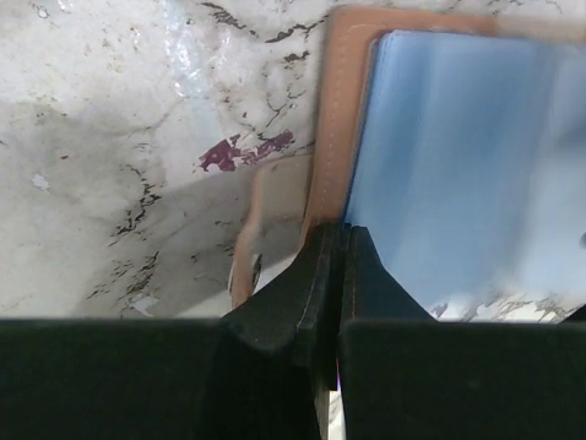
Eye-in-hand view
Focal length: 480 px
### How far forward must the end effector still travel before its fingertips come level with the card holder at <520, 157> (cm)? Digits only.
3.7

### Should the hand be moved left or right to match up with the card holder at <520, 157>?
right

